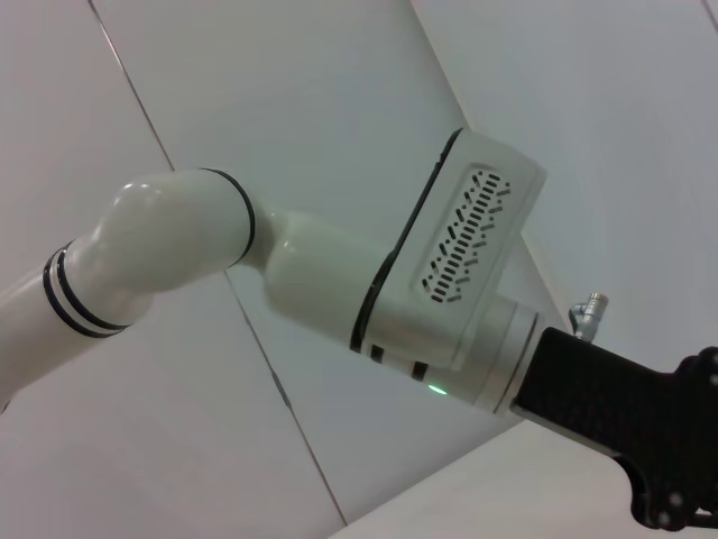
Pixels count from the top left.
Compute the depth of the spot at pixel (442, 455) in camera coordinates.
87.3 cm
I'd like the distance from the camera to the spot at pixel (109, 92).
80.3 cm
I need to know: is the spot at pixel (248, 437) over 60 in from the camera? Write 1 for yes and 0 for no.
0
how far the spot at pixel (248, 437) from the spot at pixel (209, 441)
4.8 cm
